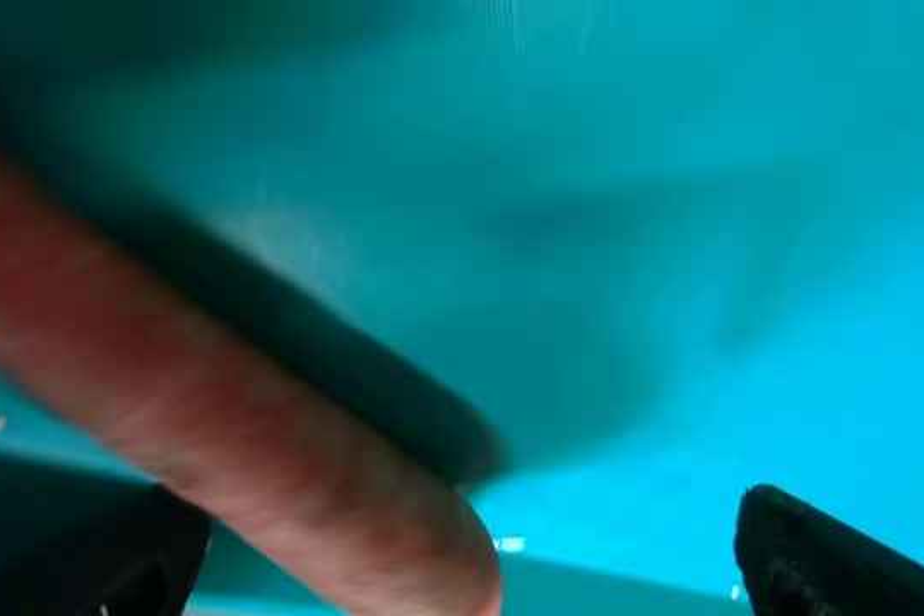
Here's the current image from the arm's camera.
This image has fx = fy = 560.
> How far is it from the fingertips to the carrot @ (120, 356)?
5.8cm.
